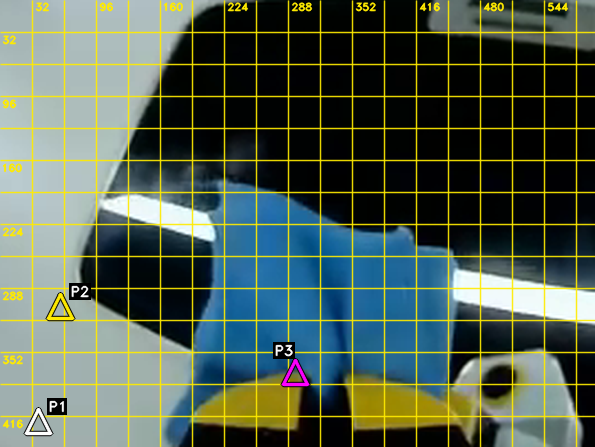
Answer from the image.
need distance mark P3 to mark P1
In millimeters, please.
149

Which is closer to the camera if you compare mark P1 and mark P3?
mark P3

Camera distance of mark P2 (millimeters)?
197

